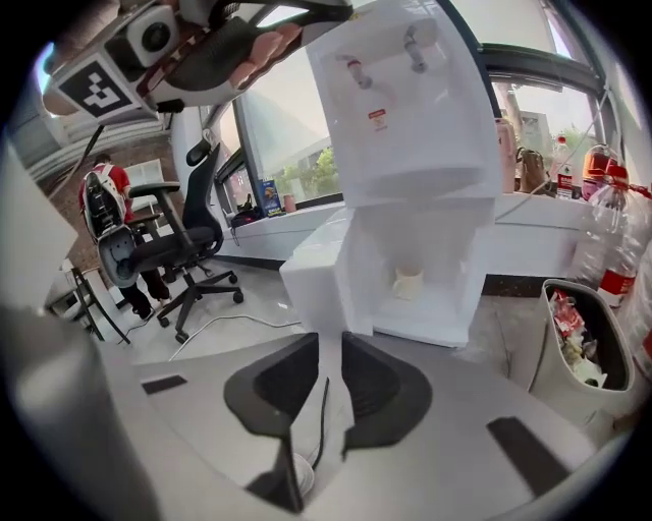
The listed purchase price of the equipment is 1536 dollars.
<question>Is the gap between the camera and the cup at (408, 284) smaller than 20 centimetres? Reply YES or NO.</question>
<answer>NO</answer>
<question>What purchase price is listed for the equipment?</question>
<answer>The listed purchase price is 1536 dollars.</answer>
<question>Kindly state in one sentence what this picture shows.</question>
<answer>The picture shows a gripper in front of a white water dispenser in a room with office chairs, windows and a waste bin.</answer>
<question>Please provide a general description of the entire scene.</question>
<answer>The photograph is a wide-angle view of an indoor room, with a white water dispenser in the centre and black gripper jaws in the foreground. A person wearing red and black office chairs appear to the left, while an open waste bin and large plastic bottles stand to the right. Windows line the wall, and several items rest on the sill.</answer>
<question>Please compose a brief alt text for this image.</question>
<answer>Fisheye view from a gripper facing a white water dispenser beside a window.</answer>
